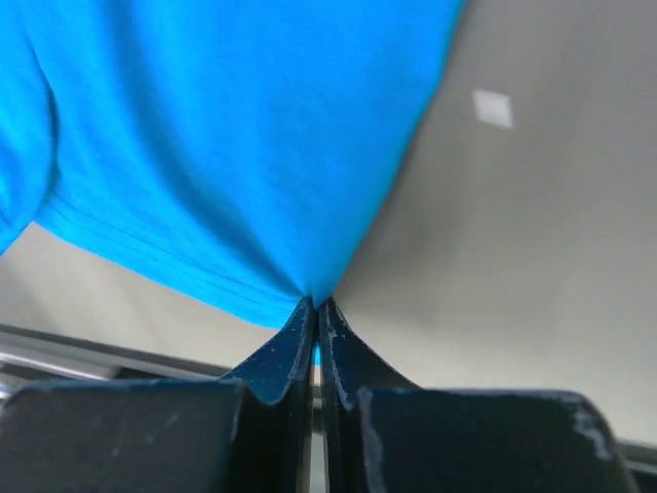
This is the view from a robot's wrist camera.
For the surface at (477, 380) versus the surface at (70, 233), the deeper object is the surface at (70, 233).
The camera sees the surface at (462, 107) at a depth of 9.7 centimetres.
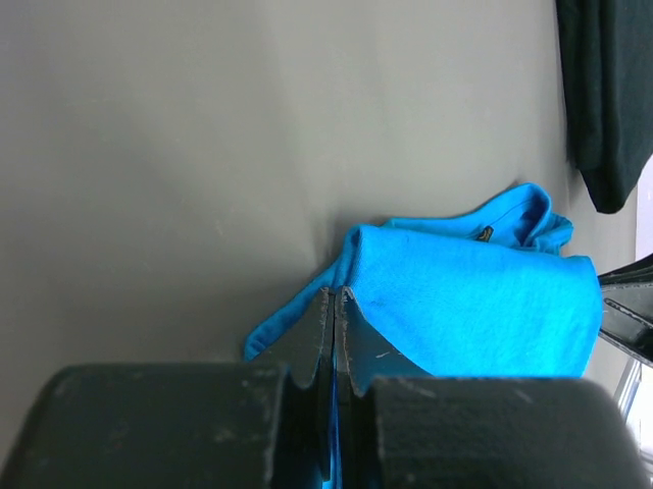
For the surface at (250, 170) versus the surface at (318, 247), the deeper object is the surface at (318, 247).
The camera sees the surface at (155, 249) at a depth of 10.8 centimetres.
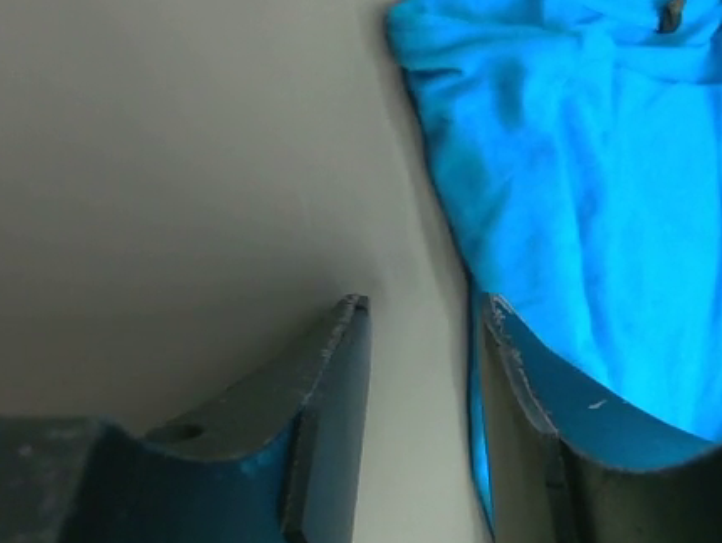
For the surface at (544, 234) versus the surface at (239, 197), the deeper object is the surface at (544, 234).
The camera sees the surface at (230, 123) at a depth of 12.7 centimetres.
